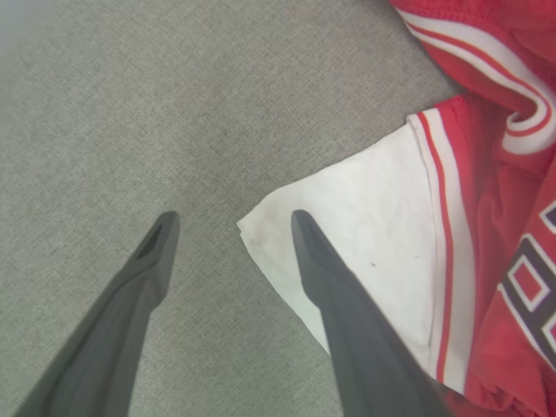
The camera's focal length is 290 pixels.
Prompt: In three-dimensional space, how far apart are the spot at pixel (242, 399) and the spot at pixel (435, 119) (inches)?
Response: 8.1in.

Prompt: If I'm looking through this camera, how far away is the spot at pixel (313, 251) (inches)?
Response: 3.4in.

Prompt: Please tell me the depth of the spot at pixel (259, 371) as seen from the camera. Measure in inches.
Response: 6.8in.

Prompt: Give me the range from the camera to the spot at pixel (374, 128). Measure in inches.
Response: 7.2in.

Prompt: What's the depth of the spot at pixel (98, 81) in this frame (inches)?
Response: 7.0in.

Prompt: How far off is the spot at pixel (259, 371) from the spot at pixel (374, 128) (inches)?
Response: 6.5in.

